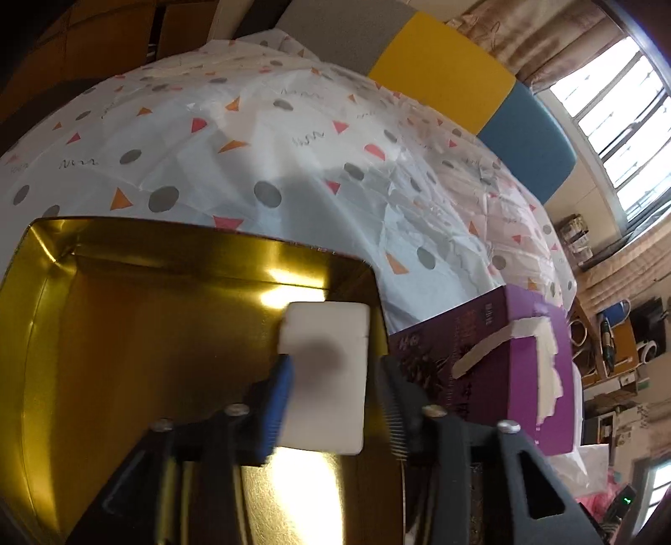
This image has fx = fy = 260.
- Which sits closer to the camera, the point at (157, 344) or the spotted sheet @ (294, 168), in this frame? Reply in plain English.
- Between the spotted sheet @ (294, 168) and the point at (157, 344), the nearer to the camera turns out to be the point at (157, 344).
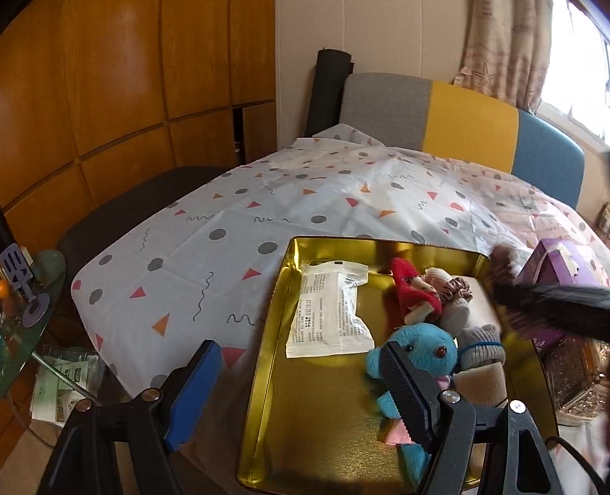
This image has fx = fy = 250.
- Which sits closer to the camera, the white sealed packet @ (331, 312) or the blue teddy bear @ (422, 354), in this frame? Reply in plain English.
- Between the blue teddy bear @ (422, 354) and the white sealed packet @ (331, 312), the nearer to the camera turns out to be the blue teddy bear.
